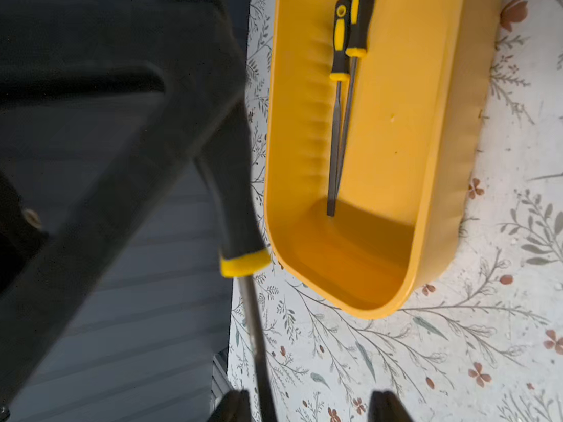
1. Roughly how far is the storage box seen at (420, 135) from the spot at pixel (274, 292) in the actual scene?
263 mm
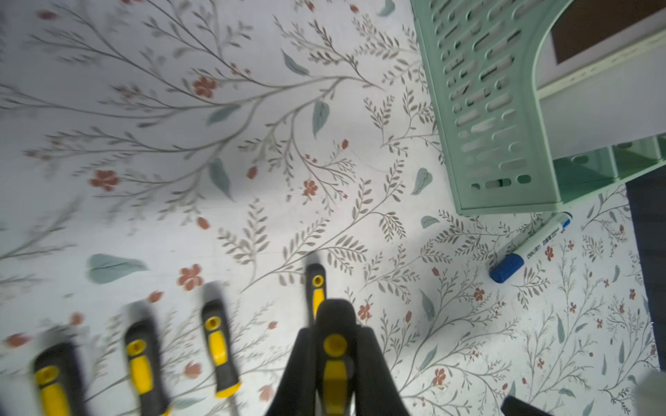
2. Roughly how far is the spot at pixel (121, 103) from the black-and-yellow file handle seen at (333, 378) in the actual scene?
204 mm
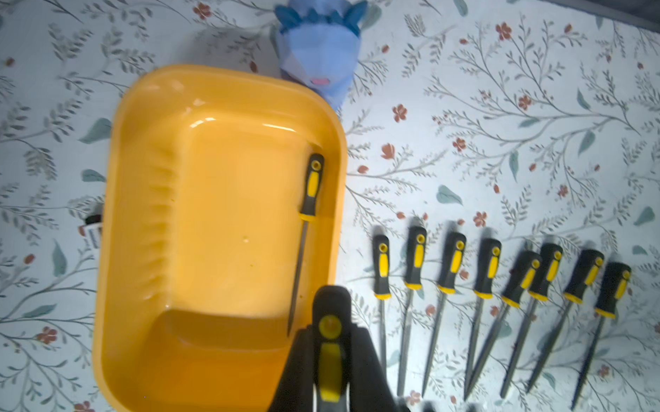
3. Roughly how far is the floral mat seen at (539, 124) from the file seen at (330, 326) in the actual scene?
325 mm
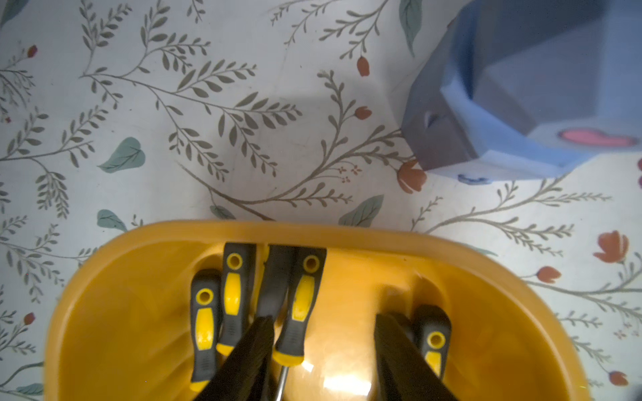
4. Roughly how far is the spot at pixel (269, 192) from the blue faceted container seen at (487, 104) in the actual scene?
105 mm
